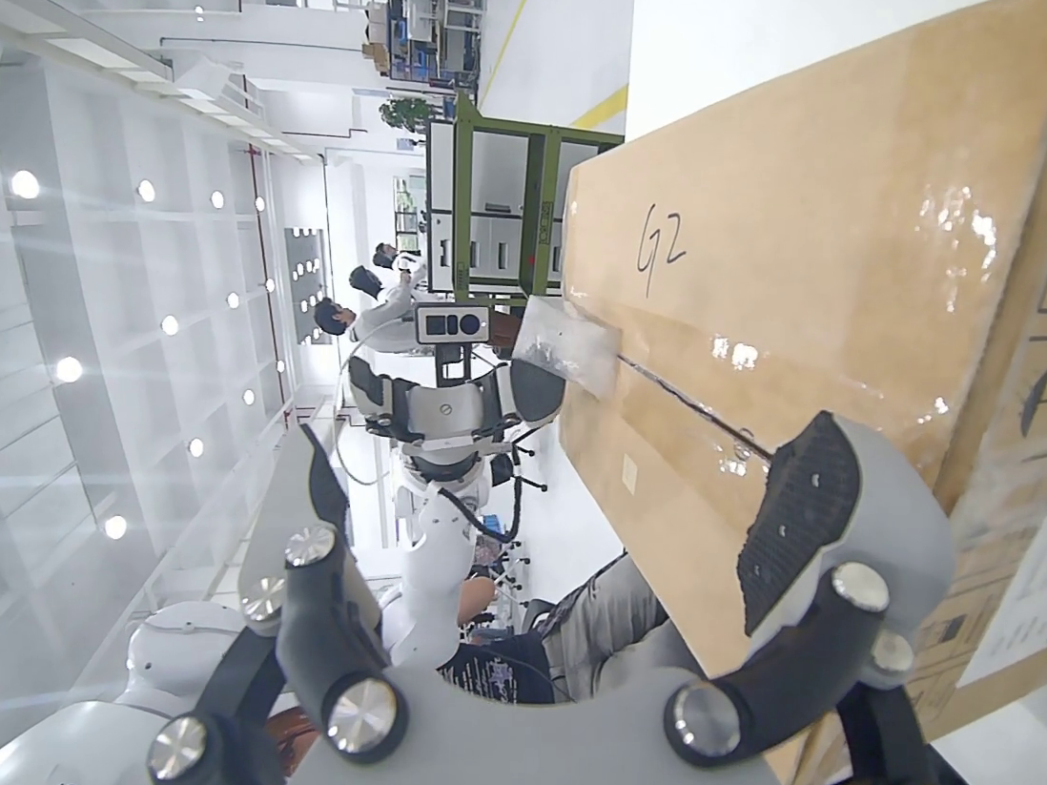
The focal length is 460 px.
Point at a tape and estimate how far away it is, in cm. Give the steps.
Pixel: (573, 348)
Endpoints: (556, 374), (583, 317)
Size in pixels = √((583 − 556)² + (374 − 317)²) = 63 px
Actual size ≈ 4.4 cm
Depth = focal length × actual size ÷ size in pixels = 460 × 4.4 ÷ 63 = 32.1 cm
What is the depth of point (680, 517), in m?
0.223
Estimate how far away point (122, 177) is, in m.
4.218
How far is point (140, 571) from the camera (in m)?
4.290
